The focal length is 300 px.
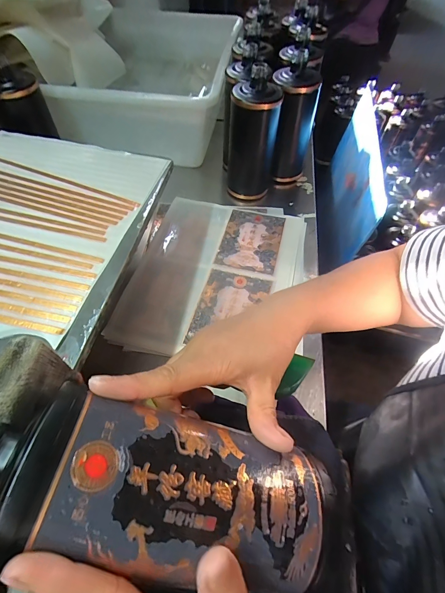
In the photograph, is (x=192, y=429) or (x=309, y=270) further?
(x=309, y=270)

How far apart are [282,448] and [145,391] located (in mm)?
88

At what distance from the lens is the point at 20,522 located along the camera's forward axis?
130mm

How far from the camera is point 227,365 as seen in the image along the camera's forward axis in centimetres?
21.0

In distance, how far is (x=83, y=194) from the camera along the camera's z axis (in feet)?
1.277

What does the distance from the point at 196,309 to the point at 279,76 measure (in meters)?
0.407

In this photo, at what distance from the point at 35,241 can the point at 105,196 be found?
0.102 meters

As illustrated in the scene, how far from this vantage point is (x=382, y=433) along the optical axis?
256mm

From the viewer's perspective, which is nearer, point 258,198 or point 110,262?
point 110,262

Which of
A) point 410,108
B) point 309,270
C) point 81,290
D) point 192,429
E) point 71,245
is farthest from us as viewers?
point 410,108

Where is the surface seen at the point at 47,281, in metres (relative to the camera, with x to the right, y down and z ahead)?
(-0.175, -0.015, 0.305)

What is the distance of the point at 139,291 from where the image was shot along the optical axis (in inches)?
17.97

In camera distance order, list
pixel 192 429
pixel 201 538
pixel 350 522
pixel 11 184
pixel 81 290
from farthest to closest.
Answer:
1. pixel 11 184
2. pixel 81 290
3. pixel 350 522
4. pixel 192 429
5. pixel 201 538

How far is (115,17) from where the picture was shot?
40.19 inches

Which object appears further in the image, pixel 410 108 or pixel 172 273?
pixel 410 108

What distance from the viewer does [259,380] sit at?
219 millimetres

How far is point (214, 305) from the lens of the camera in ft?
1.474

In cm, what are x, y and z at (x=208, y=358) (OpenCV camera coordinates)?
(-1.0, 4.3, 20.9)

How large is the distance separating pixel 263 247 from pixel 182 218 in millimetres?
156

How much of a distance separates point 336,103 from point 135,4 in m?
0.870

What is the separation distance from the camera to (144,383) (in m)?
0.176

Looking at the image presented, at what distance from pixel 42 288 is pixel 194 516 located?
25.1 cm

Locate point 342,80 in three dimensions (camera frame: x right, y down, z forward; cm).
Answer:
(53.8, -97.3, 136.8)
